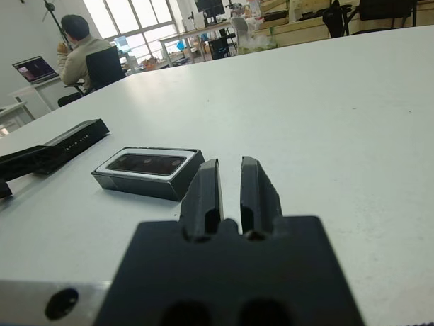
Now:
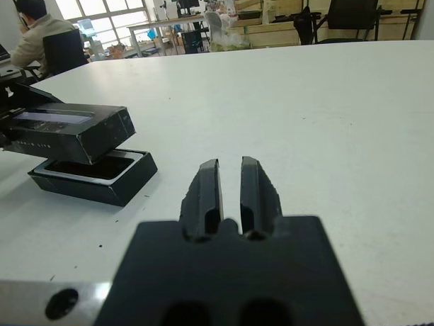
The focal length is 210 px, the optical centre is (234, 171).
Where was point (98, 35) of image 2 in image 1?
[132, 51]
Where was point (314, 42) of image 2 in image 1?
[345, 35]
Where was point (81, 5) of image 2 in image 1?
[117, 24]
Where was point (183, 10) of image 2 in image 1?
[209, 19]
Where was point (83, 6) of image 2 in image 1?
[118, 25]
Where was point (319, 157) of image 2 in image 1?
[379, 147]
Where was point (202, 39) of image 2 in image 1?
[228, 45]
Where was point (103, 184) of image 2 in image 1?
[161, 180]
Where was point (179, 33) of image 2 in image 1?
[206, 42]
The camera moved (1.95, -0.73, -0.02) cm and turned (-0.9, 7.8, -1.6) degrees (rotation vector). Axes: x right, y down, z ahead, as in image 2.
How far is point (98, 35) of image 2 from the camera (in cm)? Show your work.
In image 1: (132, 51)
Lens distortion: small
Corrected for the turn = (132, 51) rotated by (0.9, -7.8, 1.6) degrees = (97, 33)
Parallax in y = 33 − 35 = -2 px, too small to triangulate
Estimated depth ≈ 361.3 cm
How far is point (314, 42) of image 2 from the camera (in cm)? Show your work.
In image 1: (345, 35)
Lens distortion: small
Corrected for the turn = (345, 35) rotated by (0.9, -7.8, 1.6) degrees = (315, 41)
Parallax in x = 315 − 314 = 1 px, too small to triangulate
Estimated depth ≈ 214.1 cm
